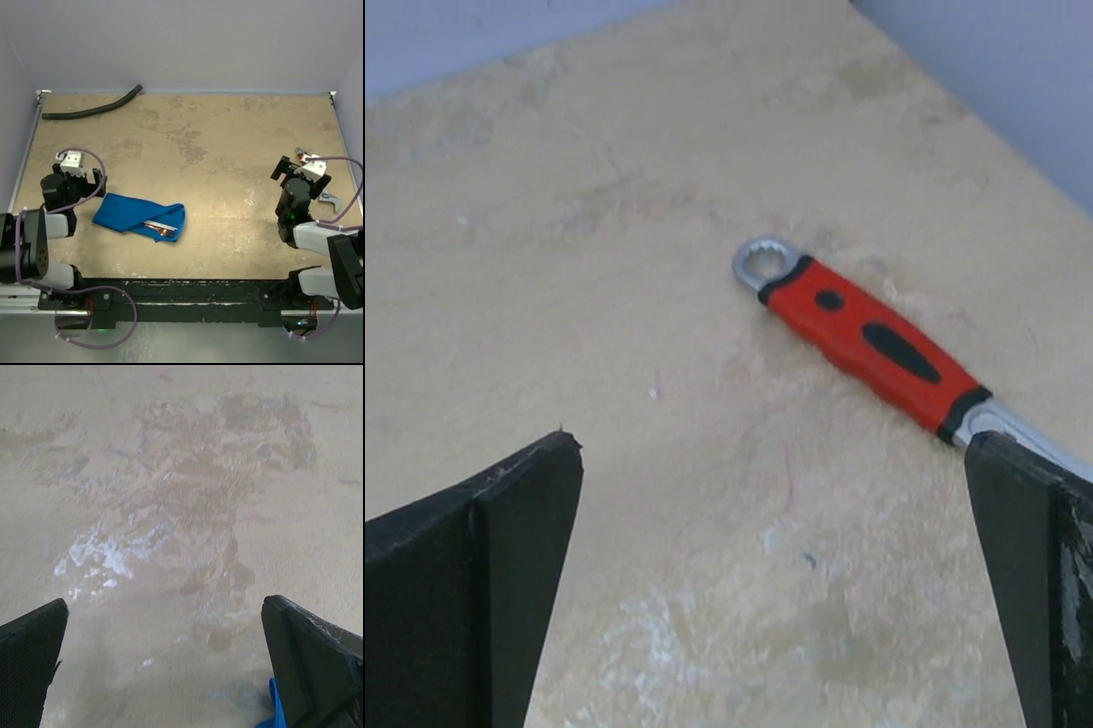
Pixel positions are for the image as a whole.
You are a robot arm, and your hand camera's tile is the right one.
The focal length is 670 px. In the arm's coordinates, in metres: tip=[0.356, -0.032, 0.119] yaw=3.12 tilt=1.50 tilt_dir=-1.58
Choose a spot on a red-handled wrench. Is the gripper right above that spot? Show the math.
Red-handled wrench: at (874, 338)
Spot straight below the gripper: (800, 595)
Gap right in the picture ≈ 0.034 m
Gap up in the picture ≈ 0.101 m
Picture right, in the arm's axes = (cos(yaw), sin(yaw)) = (cos(3.12), sin(3.12)) = (-1.000, 0.022)
Picture up, in the arm's axes = (-sin(yaw), cos(yaw)) = (-0.022, -1.000)
Move = gap right * picture right + gap up * picture up = 0.034 * (-1.000, 0.022) + 0.101 * (-0.022, -1.000) = (-0.036, -0.100) m
Target = tip + move = (0.356, -0.032) + (-0.036, -0.100) = (0.320, -0.132) m
Length of the move = sqrt((-0.036)^2 + (-0.100)^2) = 0.106 m
Lined up (within 0.02 m)? 0.106 >= 0.02, so no
